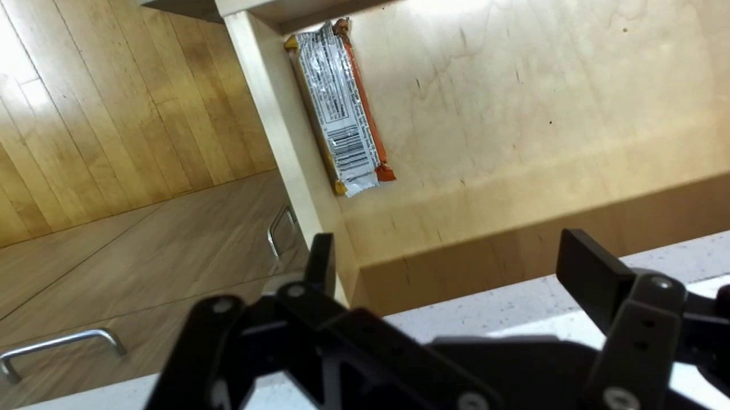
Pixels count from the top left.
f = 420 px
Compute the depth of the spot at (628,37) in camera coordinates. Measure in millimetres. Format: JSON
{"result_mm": 305}
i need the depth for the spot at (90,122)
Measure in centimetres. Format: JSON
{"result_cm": 102.3}
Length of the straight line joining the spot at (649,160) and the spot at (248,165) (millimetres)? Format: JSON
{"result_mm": 893}
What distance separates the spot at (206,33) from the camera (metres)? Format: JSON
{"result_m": 0.955}
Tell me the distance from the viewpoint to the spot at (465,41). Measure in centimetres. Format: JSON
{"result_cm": 30.6}
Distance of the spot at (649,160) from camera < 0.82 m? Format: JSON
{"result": true}
